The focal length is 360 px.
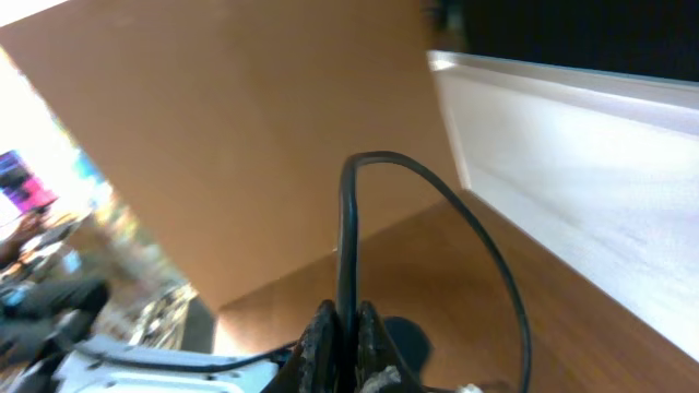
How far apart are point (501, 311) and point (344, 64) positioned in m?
0.61

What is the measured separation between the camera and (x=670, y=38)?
533 millimetres

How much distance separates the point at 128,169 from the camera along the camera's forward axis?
0.78 metres

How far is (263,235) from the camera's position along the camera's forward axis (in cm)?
93.6

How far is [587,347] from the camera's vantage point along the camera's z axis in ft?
1.88

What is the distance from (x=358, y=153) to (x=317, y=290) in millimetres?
369

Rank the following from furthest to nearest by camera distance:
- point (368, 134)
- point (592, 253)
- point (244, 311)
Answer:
1. point (244, 311)
2. point (368, 134)
3. point (592, 253)

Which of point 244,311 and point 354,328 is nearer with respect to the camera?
point 354,328

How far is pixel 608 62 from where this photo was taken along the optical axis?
0.64m

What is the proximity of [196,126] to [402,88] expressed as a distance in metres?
0.48

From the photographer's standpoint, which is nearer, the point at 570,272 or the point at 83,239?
the point at 570,272

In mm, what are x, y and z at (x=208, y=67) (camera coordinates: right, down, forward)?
(-287, -265, 731)

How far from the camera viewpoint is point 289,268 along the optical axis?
3.300 feet

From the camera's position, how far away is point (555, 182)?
2.089 ft

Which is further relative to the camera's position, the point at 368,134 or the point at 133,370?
the point at 368,134

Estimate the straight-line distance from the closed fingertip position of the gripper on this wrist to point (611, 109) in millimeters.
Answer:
529

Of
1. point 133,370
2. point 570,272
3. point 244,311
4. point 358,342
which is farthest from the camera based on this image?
point 244,311

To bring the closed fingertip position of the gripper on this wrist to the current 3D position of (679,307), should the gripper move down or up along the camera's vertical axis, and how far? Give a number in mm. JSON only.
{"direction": "down", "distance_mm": 123}

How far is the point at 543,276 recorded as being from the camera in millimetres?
712

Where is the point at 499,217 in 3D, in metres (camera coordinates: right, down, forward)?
(0.387, 0.058, 0.895)

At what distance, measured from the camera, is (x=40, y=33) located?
25.24 inches

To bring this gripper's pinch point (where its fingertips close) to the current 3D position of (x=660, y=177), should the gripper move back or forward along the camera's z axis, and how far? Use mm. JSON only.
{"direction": "forward", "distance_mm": 340}

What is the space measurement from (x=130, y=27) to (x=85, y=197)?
199.1cm

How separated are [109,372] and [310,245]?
0.70m

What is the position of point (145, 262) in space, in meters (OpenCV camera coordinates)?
(-1.416, 0.476, 2.484)

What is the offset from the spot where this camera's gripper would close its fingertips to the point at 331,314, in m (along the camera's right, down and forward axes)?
(-0.003, -0.007, -0.012)

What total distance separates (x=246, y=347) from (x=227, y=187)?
0.39m
